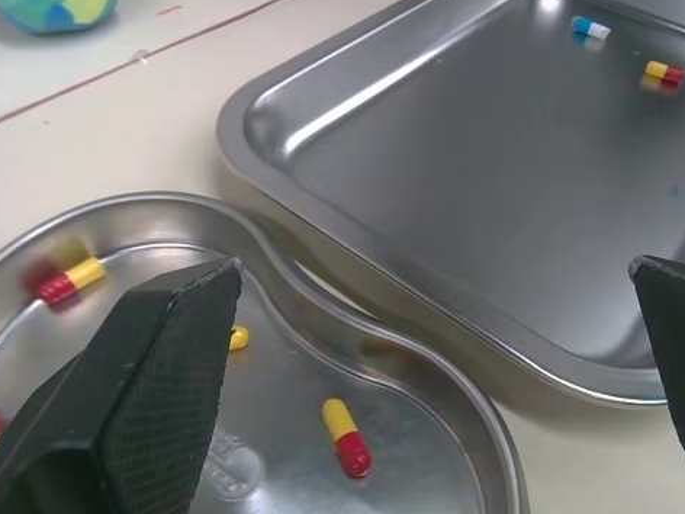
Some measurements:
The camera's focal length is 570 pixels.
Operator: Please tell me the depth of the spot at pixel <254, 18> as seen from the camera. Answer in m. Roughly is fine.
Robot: About 0.33 metres
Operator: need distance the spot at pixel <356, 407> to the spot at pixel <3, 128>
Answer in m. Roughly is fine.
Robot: About 0.21 metres
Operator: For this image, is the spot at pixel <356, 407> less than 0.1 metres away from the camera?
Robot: No
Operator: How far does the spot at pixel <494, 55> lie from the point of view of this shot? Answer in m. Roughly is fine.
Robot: About 0.31 metres
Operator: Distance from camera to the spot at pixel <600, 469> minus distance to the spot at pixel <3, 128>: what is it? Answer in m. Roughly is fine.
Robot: About -0.11 metres
